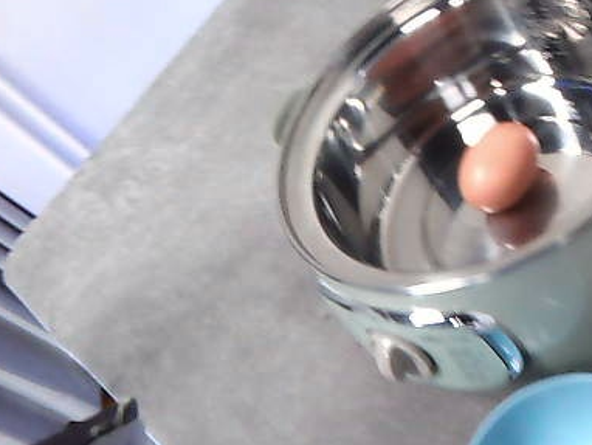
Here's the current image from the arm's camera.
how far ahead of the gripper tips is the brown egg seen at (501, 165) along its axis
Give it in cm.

29 cm

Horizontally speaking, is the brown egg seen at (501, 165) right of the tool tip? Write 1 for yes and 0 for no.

1

